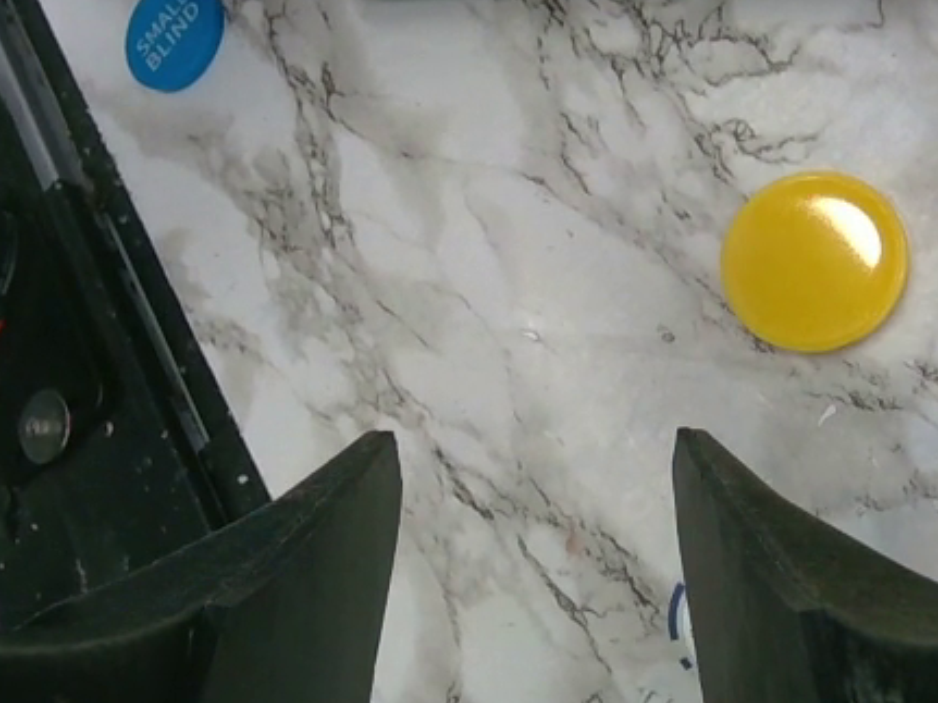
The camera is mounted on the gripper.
(1) How far are you from the blue disc at pixel [179, 18]? Measure from the fingertips. [centimetres] No need to be exact.
Solution: 29 cm.
(2) Is the yellow disc at pixel [812, 266] at a distance of less than 6.4 cm from the tips of the gripper fingers? True or false?
Solution: False.
